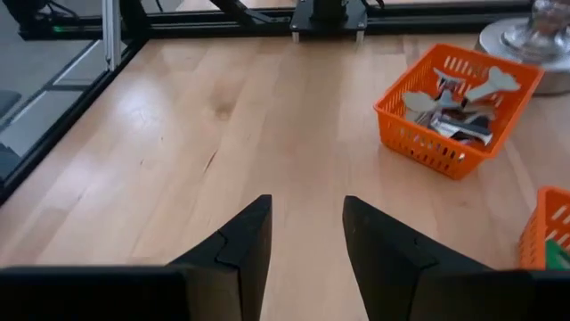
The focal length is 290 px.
Q1. Taking depth into account, what's the distance between pixel (144, 61) and pixel (102, 78)?
A1. About 74 millimeters.

Q2. Looking at this photo, what's the depth of pixel (215, 142)?
A2. Depth: 359 millimeters.

Q3. Give me the range from the camera to pixel (272, 115).
A3. I'd estimate 380 millimeters.

